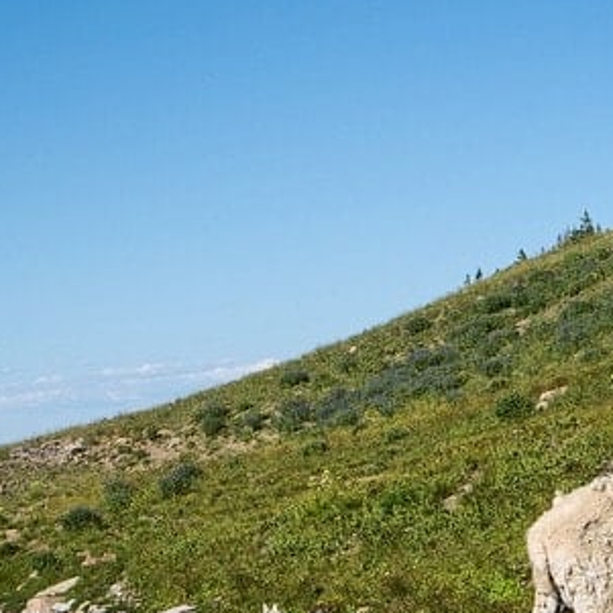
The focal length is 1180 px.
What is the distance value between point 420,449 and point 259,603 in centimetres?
1161

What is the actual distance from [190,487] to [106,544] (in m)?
6.14

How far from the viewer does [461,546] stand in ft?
81.6

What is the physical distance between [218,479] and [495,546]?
20.9m

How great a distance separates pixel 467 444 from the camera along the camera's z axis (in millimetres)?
33726

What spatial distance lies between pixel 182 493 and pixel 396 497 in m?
15.0

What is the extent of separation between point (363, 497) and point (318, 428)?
59.8 feet

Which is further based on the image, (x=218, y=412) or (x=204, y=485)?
(x=218, y=412)

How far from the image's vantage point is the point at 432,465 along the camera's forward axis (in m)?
32.3

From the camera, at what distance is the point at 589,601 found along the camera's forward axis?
14038mm

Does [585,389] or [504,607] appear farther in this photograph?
[585,389]

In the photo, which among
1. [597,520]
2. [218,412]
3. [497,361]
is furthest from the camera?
[218,412]

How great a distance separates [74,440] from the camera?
61.3 m

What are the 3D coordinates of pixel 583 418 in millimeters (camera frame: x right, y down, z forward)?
(7332, 2995, 31484)

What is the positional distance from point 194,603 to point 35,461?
109ft

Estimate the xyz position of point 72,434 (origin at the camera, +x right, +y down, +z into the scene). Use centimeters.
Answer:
(-1300, 714, 6448)

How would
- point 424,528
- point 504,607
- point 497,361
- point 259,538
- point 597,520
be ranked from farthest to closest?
point 497,361
point 259,538
point 424,528
point 504,607
point 597,520

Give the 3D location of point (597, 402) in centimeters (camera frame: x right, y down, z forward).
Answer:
(840, 279, 3433)

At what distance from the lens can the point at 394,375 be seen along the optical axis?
54.8 metres

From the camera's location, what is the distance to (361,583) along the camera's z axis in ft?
82.3

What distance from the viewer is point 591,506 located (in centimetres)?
1448

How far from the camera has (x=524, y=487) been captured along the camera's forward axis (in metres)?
26.9

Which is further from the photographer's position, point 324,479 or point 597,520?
point 324,479
